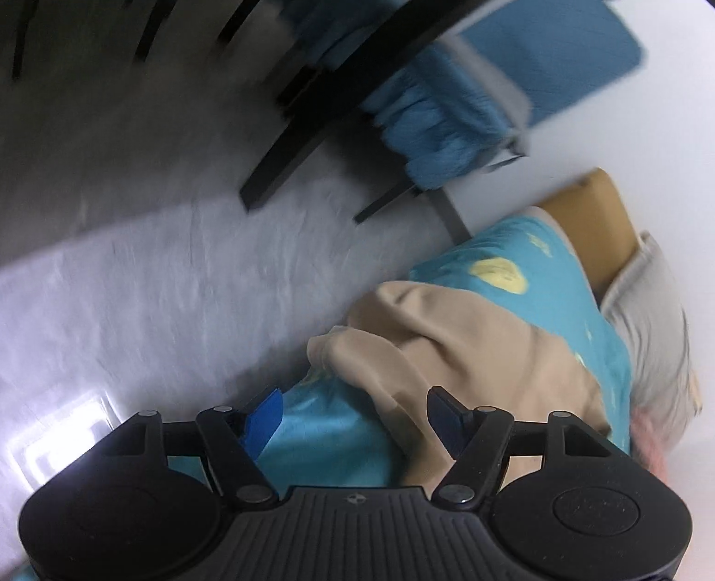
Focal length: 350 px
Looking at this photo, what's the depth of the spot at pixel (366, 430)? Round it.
about 16 cm
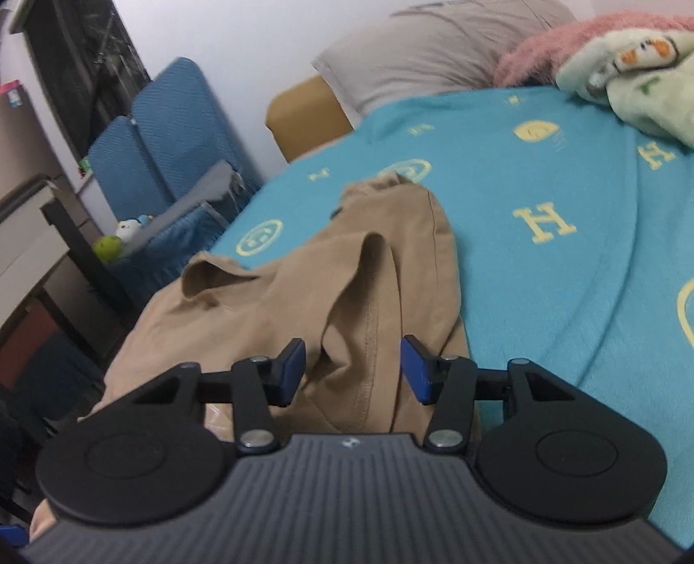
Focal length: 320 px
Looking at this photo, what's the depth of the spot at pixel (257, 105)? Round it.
about 95 cm
